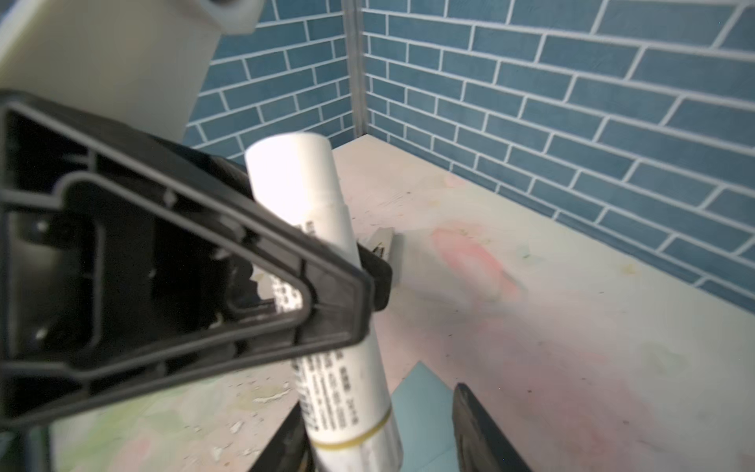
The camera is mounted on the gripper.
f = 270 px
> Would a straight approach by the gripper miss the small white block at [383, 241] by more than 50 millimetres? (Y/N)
Y.
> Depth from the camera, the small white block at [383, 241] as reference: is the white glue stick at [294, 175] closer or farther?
Closer.
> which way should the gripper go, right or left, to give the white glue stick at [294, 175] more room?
Right.
